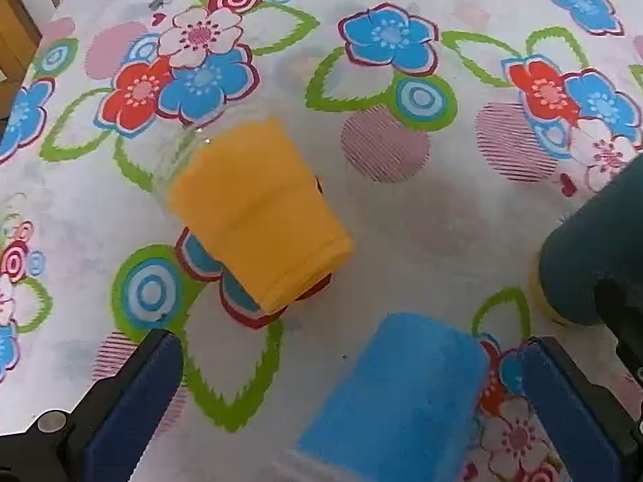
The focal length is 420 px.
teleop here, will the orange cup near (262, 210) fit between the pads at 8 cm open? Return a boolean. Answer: True
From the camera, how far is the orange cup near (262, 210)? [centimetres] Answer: 17.2 cm
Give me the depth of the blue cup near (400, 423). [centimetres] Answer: 13.3 cm
